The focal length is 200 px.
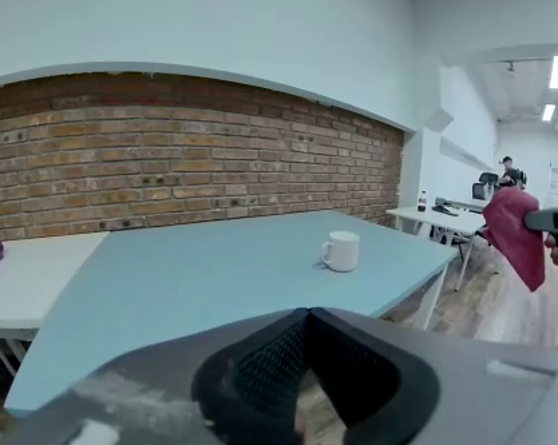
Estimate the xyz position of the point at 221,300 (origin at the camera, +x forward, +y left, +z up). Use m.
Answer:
(0.410, 0.121, -0.163)

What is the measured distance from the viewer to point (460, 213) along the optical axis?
3.992 ft

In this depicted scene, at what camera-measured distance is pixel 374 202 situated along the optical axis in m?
1.482

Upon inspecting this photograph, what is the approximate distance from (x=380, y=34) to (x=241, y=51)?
1.097m

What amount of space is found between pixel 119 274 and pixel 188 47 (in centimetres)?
81.9

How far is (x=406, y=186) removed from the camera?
1.550 meters

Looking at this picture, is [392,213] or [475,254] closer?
[392,213]

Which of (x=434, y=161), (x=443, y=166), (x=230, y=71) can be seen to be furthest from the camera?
(x=443, y=166)

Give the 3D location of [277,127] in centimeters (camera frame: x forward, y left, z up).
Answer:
(98.3, 1.3, 49.3)

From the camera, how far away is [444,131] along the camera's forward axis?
1.590 m

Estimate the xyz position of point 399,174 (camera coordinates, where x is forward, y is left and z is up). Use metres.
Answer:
(1.571, -1.064, 0.419)

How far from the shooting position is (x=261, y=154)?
3.233ft

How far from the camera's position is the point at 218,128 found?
2.817 feet

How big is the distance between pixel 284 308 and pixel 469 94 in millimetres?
3692

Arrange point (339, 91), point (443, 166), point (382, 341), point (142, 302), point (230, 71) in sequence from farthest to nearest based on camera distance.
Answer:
point (443, 166), point (339, 91), point (230, 71), point (142, 302), point (382, 341)

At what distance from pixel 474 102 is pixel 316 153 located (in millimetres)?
3283

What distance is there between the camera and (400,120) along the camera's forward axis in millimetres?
1242

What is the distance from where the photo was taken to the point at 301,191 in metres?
1.149

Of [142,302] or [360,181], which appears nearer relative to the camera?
[142,302]

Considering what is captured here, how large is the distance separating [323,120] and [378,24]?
897 mm

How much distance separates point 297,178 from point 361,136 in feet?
1.999

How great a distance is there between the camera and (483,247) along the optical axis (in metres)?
2.227

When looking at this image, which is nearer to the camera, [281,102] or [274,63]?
[274,63]
